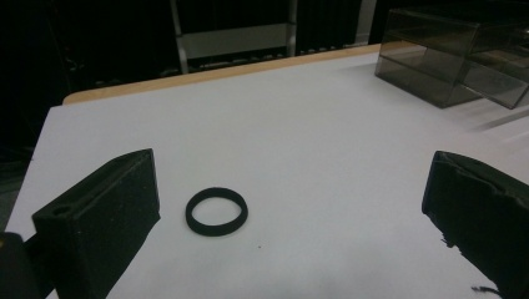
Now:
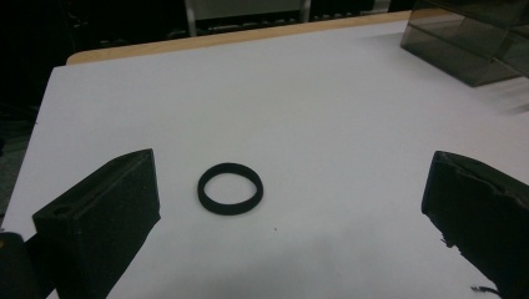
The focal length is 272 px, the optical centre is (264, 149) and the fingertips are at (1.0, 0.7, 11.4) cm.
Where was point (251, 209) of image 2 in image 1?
[236, 230]
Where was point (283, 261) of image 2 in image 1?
[267, 277]
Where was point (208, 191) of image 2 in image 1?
[195, 215]
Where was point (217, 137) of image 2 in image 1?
[205, 164]
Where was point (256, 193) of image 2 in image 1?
[241, 214]
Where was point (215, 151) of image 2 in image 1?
[202, 177]
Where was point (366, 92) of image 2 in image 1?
[344, 118]
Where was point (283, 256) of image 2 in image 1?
[267, 272]
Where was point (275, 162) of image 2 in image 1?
[259, 185]
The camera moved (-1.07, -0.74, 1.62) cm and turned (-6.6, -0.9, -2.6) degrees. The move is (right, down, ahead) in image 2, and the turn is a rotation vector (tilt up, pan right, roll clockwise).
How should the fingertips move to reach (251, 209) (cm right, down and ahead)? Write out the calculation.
Same point in image 1: (236, 230)
Lens distortion: small
Without the rotation = (236, 230) rotated by (6.6, 0.9, 2.6) degrees = (238, 196)
Shift in x = 238 - 251 = -13 px
Pixels from centre = 238 - 264 = -26 px
Depth = (focal length × move right - pixels from centre × move ahead) / shift = (272 × (-1.07) - (-26) × 1.62) / (-13) = (-291.04 - (-42.12)) / (-13) = -248.92 / (-13) = 19.1 cm
Right of the camera = (x - centre x) × depth / focal length = (251 - 264) × 19.1 / 272 = -0.9 cm
Down from the camera = (y - centre y) × depth / focal length = (209 - 149) × 19.1 / 272 = 4.2 cm
Offset = (right, down, depth) - fingertips = (-0.9, 4.2, 19.1) - (1.0, 0.7, 11.4) = (-1.9, 3.5, 7.7) cm
Is that point where the fingertips would close? no
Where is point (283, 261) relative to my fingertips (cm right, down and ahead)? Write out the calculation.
Same point in image 1: (267, 277)
Lens distortion: small
Without the rotation = (267, 277) rotated by (6.6, 0.9, 2.6) degrees = (266, 241)
Shift in y = 241 - 261 = -20 px
Pixels from centre = 241 - 149 = 92 px
Depth = (focal length × move down - pixels from centre × move ahead) / shift = (272 × (-0.74) - 92 × 1.62) / (-20) = (-201.28 - 149.04) / (-20) = -350.32 / (-20) = 17.5 cm
Right of the camera = (x - centre x) × depth / focal length = (283 - 264) × 17.5 / 272 = 1.2 cm
Down from the camera = (y - centre y) × depth / focal length = (261 - 149) × 17.5 / 272 = 7.2 cm
Offset = (right, down, depth) - fingertips = (1.2, 7.2, 17.5) - (1.0, 0.7, 11.4) = (0.2, 6.5, 6.1) cm
Is that point where the fingertips would close? no
